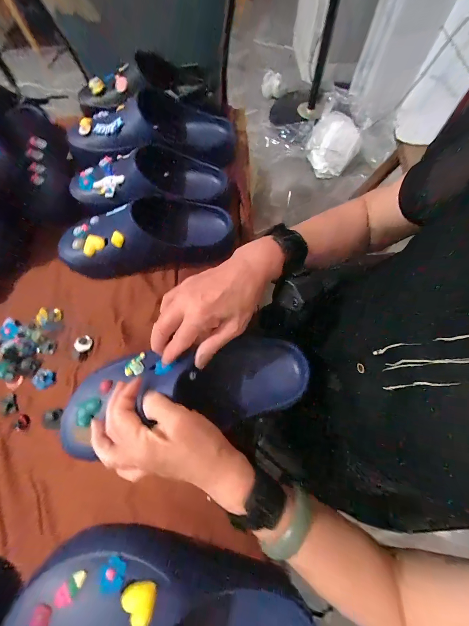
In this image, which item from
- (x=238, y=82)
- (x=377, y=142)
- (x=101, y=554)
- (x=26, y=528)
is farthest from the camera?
(x=238, y=82)

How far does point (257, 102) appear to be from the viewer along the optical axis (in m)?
1.397

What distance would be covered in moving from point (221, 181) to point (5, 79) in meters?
0.971

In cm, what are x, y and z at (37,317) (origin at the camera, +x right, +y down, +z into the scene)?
(-29.2, 0.6, 38.3)

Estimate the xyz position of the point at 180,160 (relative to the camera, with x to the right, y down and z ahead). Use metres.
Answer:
(-0.091, -0.255, 0.433)

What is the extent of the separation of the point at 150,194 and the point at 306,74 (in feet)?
4.580

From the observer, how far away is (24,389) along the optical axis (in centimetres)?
35.5

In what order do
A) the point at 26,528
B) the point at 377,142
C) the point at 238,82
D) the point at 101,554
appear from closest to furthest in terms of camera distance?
the point at 101,554
the point at 26,528
the point at 377,142
the point at 238,82

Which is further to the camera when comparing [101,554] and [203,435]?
[101,554]

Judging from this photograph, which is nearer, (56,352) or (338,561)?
(338,561)

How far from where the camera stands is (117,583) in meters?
0.243

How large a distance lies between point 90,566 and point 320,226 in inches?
17.63

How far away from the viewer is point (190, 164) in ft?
1.433

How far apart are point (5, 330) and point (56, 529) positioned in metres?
0.269

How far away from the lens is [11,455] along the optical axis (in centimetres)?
33.1

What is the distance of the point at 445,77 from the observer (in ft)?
3.578

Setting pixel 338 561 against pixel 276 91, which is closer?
pixel 338 561

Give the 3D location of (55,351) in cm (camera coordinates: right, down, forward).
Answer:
(-25.8, 5.6, 37.3)

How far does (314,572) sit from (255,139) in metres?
1.506

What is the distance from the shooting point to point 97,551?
0.262m

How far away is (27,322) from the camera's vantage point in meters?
0.382

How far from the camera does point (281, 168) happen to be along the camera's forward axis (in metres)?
1.142

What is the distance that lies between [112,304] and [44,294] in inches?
4.24
